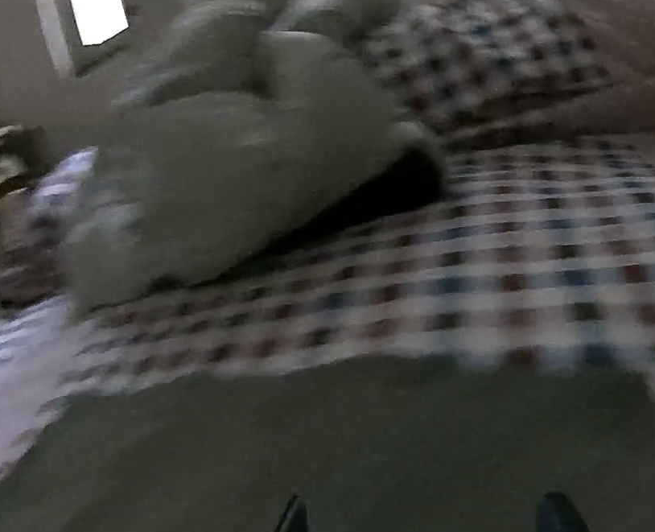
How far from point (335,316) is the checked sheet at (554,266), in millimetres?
187

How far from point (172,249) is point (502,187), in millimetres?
378

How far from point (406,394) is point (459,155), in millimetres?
483

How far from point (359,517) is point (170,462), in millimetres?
155

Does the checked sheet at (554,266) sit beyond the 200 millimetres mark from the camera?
yes

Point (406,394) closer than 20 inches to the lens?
yes

